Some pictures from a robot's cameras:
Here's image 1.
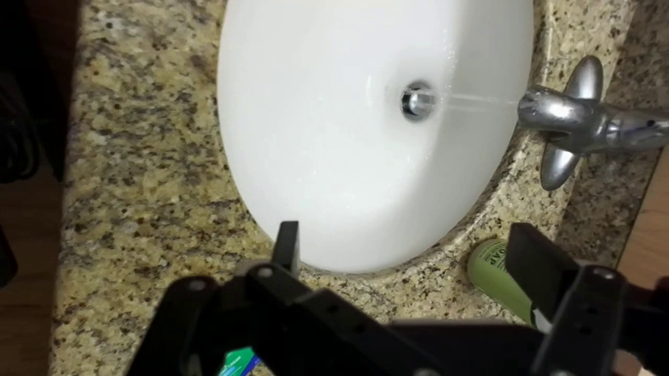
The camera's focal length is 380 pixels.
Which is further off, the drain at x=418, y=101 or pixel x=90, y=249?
drain at x=418, y=101

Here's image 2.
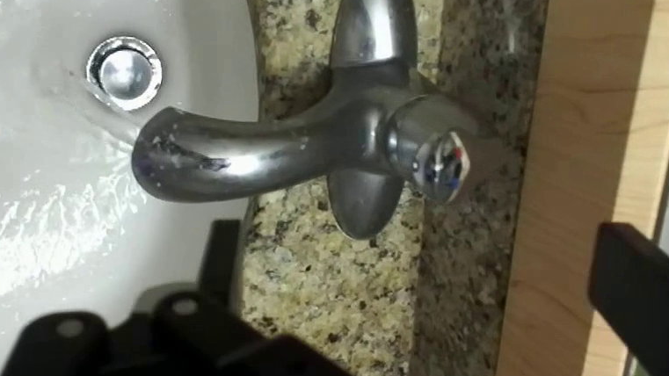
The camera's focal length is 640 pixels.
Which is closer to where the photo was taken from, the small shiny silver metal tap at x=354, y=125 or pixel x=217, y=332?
pixel x=217, y=332

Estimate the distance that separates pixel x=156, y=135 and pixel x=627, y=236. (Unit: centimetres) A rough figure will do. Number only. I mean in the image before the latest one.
50

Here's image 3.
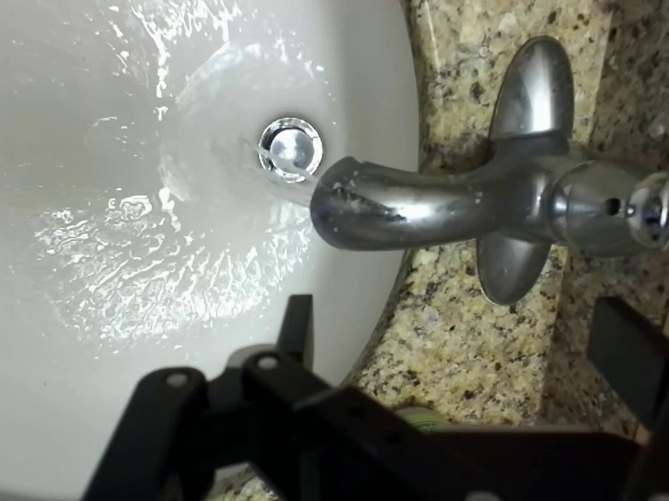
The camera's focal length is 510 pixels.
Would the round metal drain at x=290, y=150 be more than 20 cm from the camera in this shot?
Yes

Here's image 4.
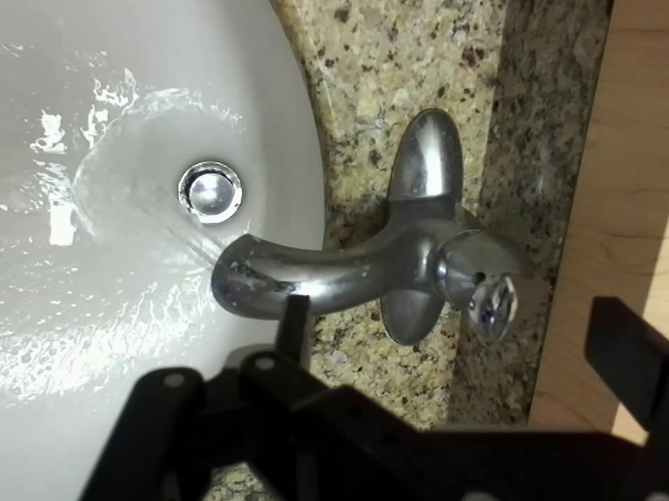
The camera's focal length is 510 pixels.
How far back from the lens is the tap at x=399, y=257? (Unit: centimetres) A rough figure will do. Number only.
27

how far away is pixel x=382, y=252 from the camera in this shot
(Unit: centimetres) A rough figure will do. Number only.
26

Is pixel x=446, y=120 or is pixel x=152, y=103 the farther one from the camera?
pixel x=152, y=103

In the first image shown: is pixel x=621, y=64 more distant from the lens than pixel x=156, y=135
Yes

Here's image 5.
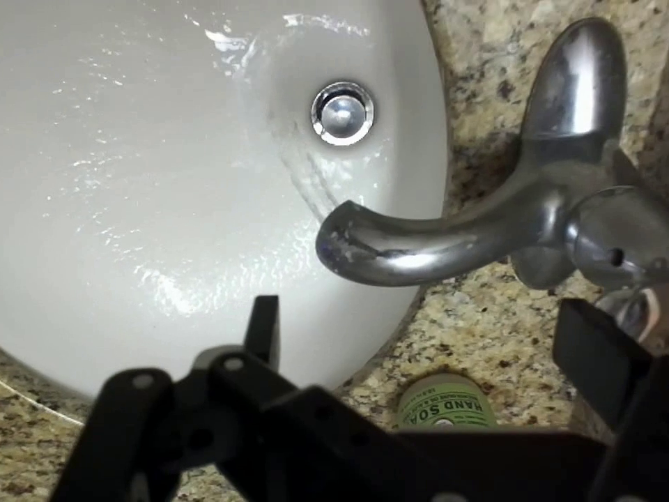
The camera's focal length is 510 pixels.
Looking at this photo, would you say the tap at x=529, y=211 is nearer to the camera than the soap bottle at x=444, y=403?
Yes

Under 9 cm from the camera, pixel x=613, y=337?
No

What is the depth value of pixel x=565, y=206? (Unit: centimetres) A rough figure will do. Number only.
24

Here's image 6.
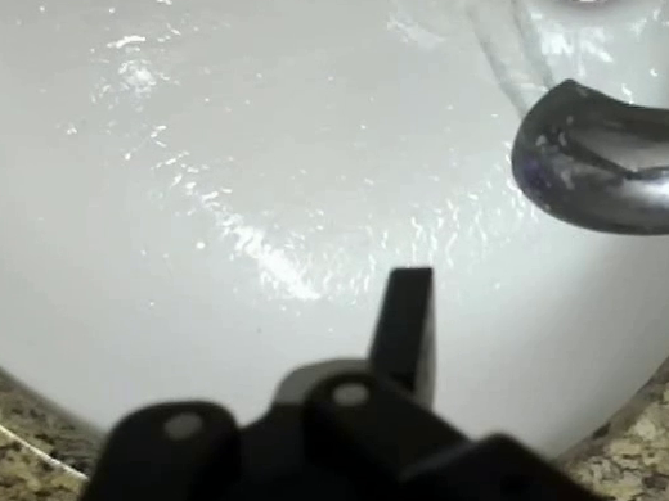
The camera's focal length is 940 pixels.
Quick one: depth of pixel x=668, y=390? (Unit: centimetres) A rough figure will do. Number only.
36

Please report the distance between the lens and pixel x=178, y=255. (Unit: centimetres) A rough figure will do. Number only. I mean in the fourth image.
44

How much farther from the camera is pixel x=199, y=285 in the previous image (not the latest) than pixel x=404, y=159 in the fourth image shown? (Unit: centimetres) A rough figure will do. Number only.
15

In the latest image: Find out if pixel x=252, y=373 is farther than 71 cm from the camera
No

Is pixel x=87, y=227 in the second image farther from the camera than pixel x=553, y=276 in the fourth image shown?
Yes

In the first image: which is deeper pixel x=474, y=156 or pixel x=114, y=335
pixel x=474, y=156

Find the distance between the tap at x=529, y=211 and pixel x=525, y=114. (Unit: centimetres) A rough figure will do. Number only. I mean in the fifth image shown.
7

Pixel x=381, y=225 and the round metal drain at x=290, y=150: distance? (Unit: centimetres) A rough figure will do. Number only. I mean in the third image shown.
23

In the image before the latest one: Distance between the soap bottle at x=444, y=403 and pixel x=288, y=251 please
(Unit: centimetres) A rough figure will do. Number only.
19

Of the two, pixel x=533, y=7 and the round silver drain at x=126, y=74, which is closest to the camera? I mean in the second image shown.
pixel x=533, y=7

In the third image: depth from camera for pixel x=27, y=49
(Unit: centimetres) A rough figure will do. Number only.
33

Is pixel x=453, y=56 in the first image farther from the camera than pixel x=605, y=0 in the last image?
Yes

